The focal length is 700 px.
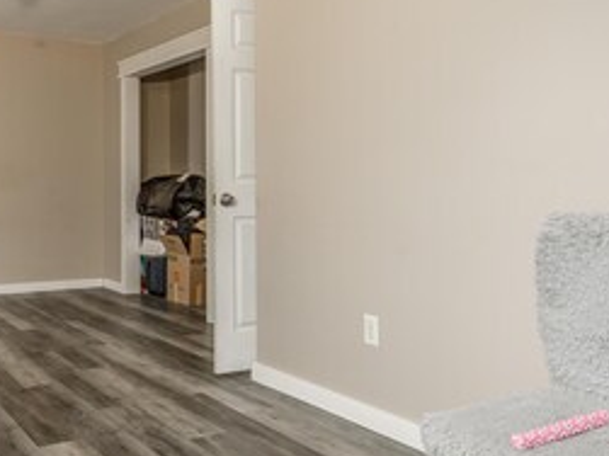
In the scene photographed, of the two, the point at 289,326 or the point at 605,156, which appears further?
the point at 289,326

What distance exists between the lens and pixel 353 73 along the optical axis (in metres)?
2.92

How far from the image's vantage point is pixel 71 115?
6145 mm

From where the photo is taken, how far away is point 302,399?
128 inches

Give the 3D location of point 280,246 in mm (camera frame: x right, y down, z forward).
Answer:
(-135, 81, 3346)

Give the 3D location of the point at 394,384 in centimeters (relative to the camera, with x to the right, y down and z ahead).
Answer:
(32, 59, 280)

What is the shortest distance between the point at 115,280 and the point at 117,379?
2941mm

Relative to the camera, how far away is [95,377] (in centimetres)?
346

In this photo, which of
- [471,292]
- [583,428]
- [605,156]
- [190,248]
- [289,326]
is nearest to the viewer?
[583,428]

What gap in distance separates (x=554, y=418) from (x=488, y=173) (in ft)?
3.13

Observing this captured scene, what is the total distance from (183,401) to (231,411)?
0.25 metres

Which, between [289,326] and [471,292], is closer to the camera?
[471,292]

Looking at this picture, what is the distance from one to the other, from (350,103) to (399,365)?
1.07 m

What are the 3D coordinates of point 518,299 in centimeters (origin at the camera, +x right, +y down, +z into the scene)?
(65, 22, 235)

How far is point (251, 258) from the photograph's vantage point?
3.72m

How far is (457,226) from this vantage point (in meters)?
2.53

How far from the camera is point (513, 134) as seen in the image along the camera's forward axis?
2342 millimetres

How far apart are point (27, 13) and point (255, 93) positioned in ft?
8.93

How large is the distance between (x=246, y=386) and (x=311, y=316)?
0.55m

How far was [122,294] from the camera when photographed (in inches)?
237

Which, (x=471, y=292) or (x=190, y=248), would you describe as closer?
(x=471, y=292)

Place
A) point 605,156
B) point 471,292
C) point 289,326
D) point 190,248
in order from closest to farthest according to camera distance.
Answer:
point 605,156 < point 471,292 < point 289,326 < point 190,248

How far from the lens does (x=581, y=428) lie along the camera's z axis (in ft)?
5.30
